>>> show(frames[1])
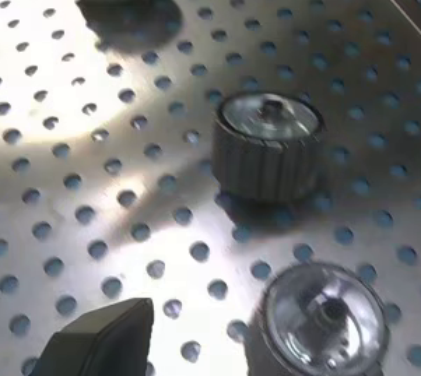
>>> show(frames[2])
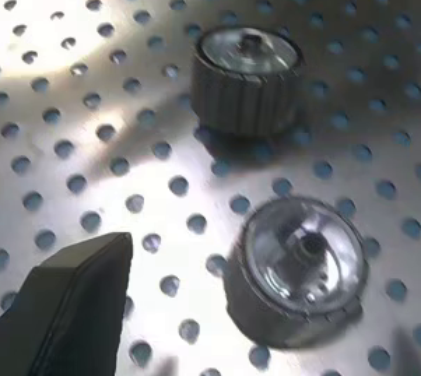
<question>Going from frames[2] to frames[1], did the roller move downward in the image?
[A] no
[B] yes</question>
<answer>[B]</answer>
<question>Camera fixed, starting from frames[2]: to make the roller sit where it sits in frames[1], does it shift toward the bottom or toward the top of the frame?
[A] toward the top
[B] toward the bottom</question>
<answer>[B]</answer>
